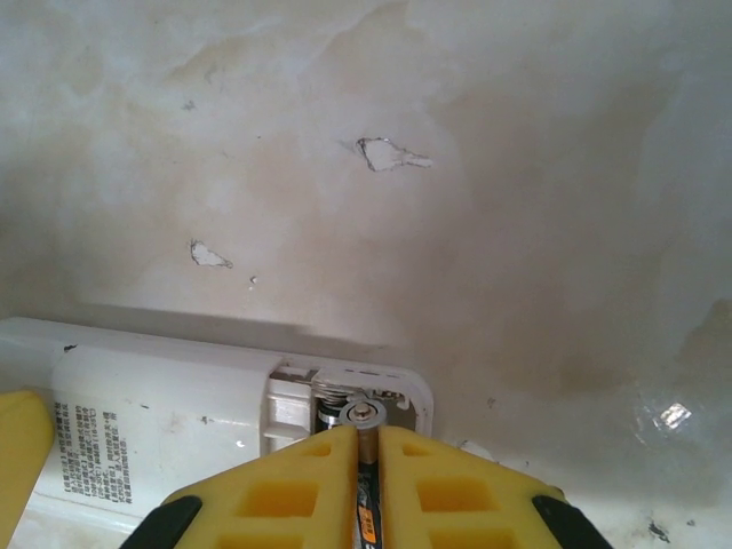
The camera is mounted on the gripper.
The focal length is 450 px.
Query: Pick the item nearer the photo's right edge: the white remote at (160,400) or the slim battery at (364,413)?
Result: The slim battery
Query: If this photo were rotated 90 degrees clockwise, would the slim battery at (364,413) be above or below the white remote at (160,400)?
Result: Below
